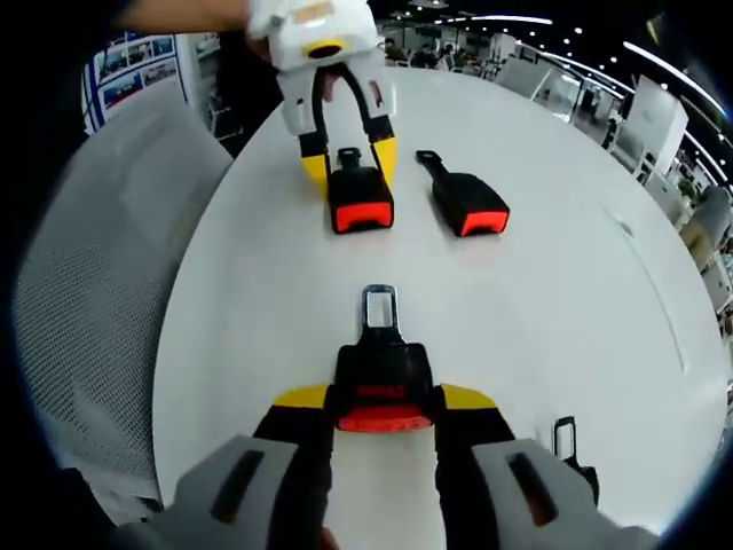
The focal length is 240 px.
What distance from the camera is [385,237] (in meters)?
0.20

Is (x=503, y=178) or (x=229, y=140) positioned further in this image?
(x=229, y=140)

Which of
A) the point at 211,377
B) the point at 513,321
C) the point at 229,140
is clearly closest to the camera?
the point at 211,377

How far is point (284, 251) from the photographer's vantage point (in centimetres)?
18.9

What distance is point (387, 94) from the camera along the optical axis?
15.9 cm

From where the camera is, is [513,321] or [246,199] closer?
[513,321]

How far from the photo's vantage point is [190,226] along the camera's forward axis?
0.23 metres

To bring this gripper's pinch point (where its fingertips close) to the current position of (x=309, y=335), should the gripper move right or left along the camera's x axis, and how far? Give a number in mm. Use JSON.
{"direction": "left", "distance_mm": 46}

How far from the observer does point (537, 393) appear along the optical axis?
0.400ft

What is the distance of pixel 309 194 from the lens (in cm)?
23.3

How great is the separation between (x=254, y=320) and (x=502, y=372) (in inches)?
6.70

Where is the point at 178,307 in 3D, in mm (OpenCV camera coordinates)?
(-169, 23, 157)

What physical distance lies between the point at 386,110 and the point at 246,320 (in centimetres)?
19.9

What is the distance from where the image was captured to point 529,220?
0.22m

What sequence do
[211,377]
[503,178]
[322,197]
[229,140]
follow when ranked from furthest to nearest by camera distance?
[229,140] → [503,178] → [322,197] → [211,377]

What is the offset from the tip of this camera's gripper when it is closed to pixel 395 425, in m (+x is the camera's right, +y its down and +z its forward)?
(0.006, 0.008, -0.023)

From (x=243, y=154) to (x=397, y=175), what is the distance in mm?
259

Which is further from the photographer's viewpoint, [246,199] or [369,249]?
[246,199]

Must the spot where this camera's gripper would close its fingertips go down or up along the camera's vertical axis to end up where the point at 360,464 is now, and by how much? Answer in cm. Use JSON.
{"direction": "down", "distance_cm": 3.9}

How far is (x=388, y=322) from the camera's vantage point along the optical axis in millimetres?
153

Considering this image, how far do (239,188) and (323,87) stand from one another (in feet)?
0.52

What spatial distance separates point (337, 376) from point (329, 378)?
0.072 ft

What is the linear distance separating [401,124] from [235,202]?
297 mm

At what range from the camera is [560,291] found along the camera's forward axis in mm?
166

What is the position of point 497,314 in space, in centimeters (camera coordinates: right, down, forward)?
(8.7, 2.4, 15.6)

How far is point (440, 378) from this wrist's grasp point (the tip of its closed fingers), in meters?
0.04

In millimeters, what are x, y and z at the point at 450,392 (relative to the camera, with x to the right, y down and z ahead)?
(34, 50, 96)
